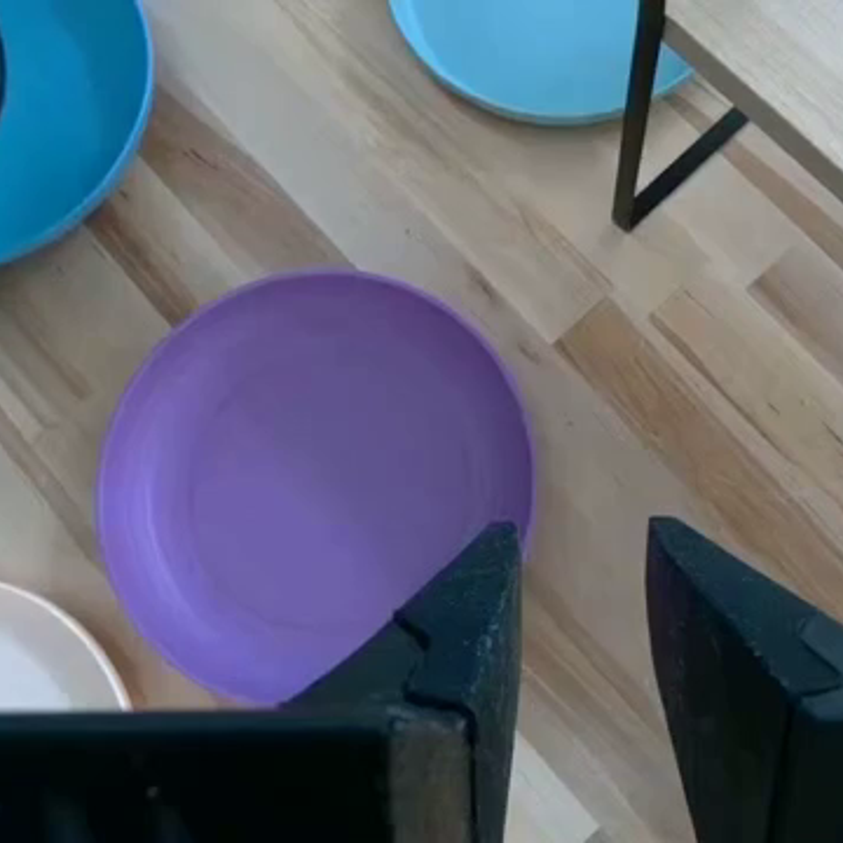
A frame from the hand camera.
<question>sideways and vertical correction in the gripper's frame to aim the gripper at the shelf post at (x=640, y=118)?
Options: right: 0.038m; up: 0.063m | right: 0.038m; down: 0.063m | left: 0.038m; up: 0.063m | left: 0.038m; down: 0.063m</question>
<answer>right: 0.038m; up: 0.063m</answer>
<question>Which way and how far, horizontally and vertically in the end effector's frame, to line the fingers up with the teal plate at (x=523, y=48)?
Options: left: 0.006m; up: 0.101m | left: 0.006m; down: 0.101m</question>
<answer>left: 0.006m; up: 0.101m</answer>
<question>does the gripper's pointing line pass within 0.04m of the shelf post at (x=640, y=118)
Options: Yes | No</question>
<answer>No</answer>
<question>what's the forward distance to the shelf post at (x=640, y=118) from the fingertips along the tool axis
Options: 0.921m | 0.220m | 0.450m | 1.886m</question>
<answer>0.220m</answer>
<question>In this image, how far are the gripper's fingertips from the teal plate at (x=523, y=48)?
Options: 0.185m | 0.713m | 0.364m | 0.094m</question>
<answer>0.364m</answer>
